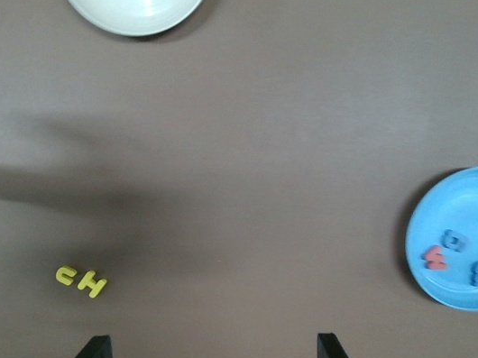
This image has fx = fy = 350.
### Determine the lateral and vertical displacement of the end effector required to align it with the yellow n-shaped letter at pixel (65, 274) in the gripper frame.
Move the gripper 234 millimeters left and 68 millimeters down.

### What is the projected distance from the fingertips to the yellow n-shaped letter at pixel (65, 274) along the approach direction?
Approximately 332 millimeters.

